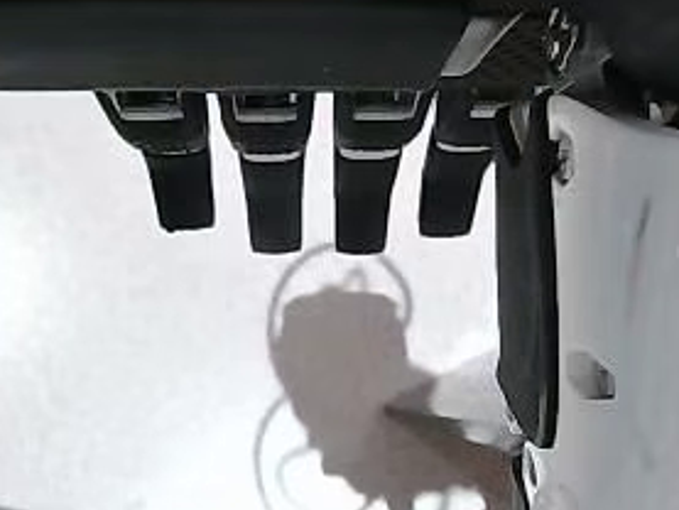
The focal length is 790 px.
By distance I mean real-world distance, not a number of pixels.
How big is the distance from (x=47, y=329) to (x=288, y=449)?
0.592ft

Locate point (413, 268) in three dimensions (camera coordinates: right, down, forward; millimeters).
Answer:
(49, 10, 540)

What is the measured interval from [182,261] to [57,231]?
8.9 centimetres

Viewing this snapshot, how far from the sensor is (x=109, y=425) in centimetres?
51.4

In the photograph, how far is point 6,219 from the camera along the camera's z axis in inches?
21.49

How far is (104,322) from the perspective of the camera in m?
0.530

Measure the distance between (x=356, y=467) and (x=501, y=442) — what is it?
9.5 centimetres

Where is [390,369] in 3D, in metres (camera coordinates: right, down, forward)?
(0.034, 0.077, 0.524)

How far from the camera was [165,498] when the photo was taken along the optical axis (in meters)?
0.503

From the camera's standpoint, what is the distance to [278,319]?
1.743 ft

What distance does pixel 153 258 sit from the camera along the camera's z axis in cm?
54.0

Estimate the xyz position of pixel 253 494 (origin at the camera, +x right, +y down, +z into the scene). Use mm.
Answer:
(-56, 155, 505)

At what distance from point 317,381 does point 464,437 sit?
4.05 inches

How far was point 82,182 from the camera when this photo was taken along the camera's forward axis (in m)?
0.552

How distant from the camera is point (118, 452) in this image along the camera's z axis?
510 millimetres

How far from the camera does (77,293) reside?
0.534m

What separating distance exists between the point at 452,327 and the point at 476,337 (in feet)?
0.057
